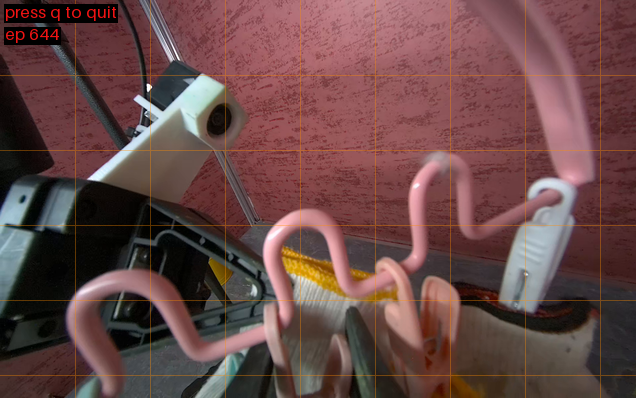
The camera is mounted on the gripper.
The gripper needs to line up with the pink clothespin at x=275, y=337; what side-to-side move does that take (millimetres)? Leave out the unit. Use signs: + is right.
-14
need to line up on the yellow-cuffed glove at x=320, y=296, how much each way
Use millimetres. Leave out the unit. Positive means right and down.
(2, -7)
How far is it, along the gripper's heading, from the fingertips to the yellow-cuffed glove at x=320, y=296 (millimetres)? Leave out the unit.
7
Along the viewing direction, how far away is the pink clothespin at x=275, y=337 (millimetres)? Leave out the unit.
75
